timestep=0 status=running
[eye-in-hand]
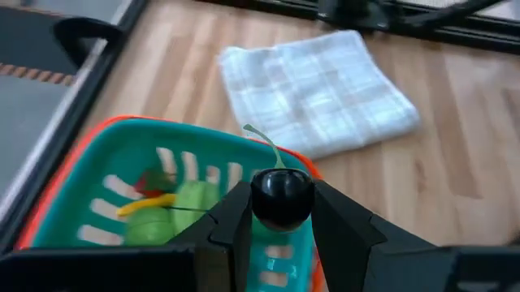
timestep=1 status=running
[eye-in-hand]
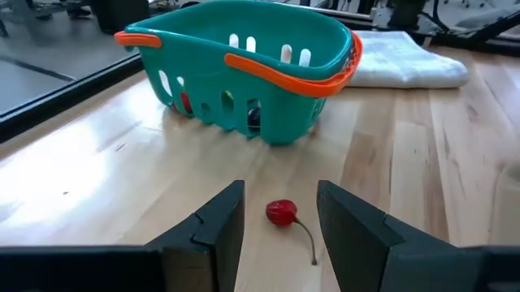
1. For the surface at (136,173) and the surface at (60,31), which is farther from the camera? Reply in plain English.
Given the surface at (136,173) and the surface at (60,31), the farther one from the lens is the surface at (60,31).
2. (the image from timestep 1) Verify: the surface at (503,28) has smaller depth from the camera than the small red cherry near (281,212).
No
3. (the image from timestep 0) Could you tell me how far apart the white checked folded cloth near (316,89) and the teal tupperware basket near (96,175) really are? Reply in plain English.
The distance from the white checked folded cloth near (316,89) to the teal tupperware basket near (96,175) is 29.6 cm.
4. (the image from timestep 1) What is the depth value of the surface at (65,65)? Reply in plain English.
From the lens, the surface at (65,65) is about 239.4 cm away.
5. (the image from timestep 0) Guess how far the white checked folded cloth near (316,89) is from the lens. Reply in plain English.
Seen from the camera, the white checked folded cloth near (316,89) lies at a depth of 38.5 cm.
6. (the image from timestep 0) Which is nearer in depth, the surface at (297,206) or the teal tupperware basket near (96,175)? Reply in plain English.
The surface at (297,206) and the teal tupperware basket near (96,175) differ in depth, and the closer of them is the surface at (297,206).
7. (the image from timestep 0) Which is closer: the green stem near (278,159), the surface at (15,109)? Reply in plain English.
Comparing the green stem near (278,159) and the surface at (15,109), the smaller distance from the camera belongs to the green stem near (278,159).
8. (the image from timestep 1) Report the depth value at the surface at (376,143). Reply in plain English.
From the lens, the surface at (376,143) is about 28.5 cm away.
